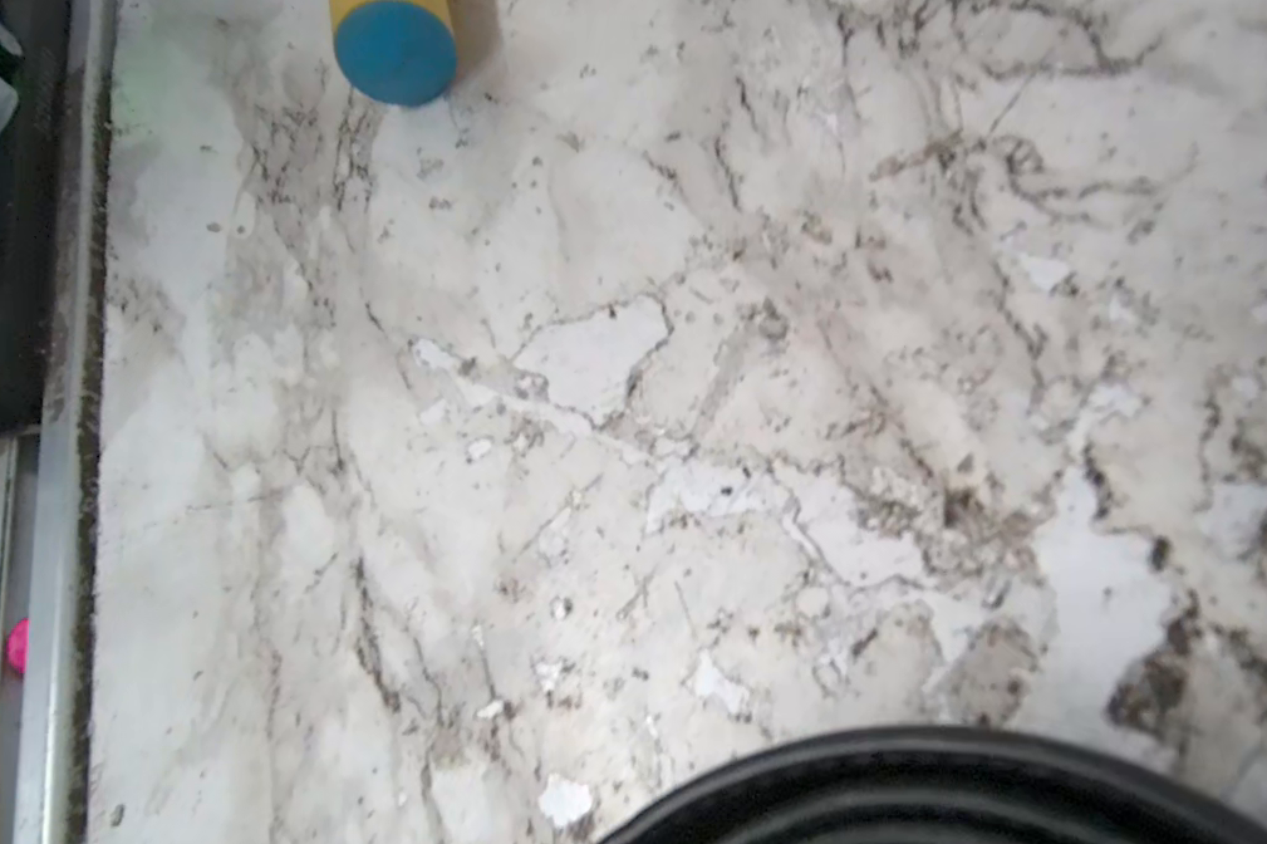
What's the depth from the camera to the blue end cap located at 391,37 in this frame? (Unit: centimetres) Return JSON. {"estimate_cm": 17.8}
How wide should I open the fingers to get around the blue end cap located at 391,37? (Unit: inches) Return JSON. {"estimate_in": 1.0}
